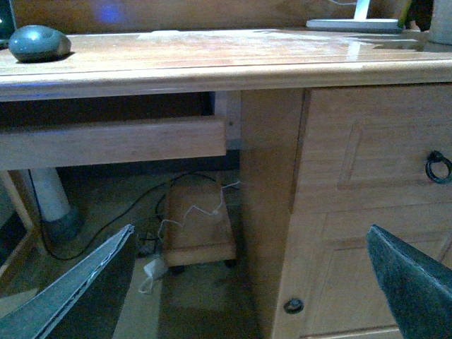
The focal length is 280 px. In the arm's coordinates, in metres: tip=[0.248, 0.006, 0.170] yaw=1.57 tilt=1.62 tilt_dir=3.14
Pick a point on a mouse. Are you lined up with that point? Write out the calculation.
Mouse: pixel (35, 42)
Going straight down, the gripper lands at: (248, 235)
Error right in the picture ≈ -0.245 m
Error up in the picture ≈ 0.304 m
Picture right, in the arm's axes = (cos(yaw), sin(yaw)) = (cos(1.57), sin(1.57)) = (0.001, 1.000)
Picture up, in the arm's axes = (-sin(yaw), cos(yaw)) = (-1.000, 0.001)
Move = error right × picture right + error up × picture up = -0.245 × (0.001, 1.000) + 0.304 × (-1.000, 0.001) = (-0.304, -0.245) m
Target = tip + move = (0.248, 0.006) + (-0.304, -0.245) = (-0.056, -0.239) m
Length of the move = √((-0.304)² + (-0.245)²) = 0.390 m
Lined up (within 0.02 m)? 0.390 ≥ 0.02, so no
